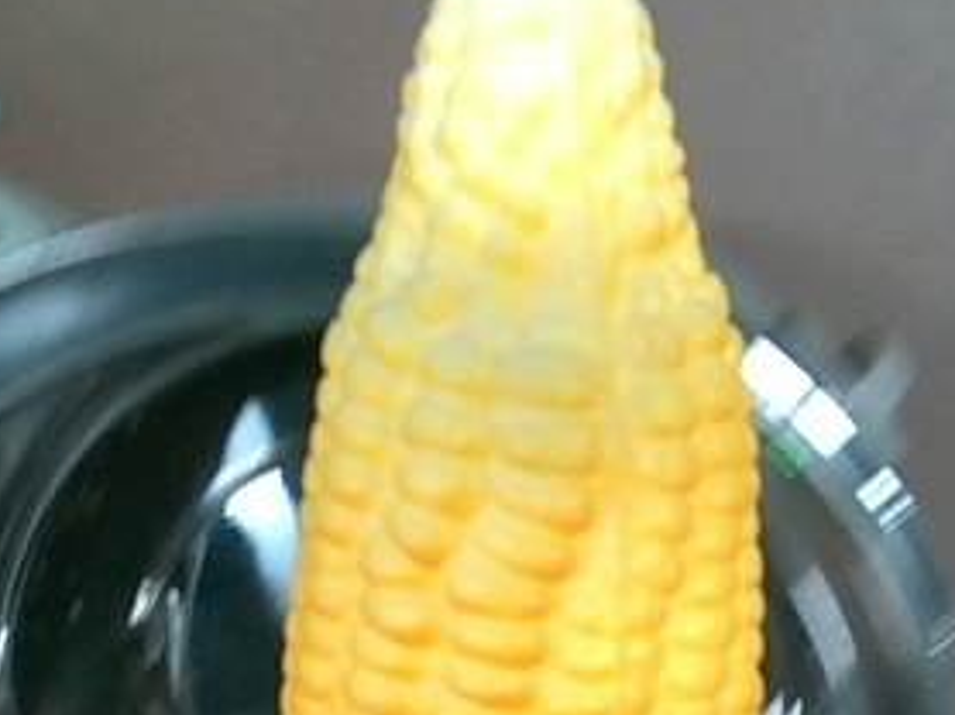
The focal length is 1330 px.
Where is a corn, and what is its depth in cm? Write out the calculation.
Pixel: (523, 685)
Edge pixels: (294, 596), (761, 612)
Size in pixels = sqrt((761 - 294)^2 + (612 - 596)^2) = 467 px
Physical size ≈ 3.9 cm
Depth = focal length * physical size / size in pixels = 1330 * 3.9 / 467 = 11.1 cm
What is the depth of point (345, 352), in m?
0.10
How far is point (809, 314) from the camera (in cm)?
34.9
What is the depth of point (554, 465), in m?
0.10
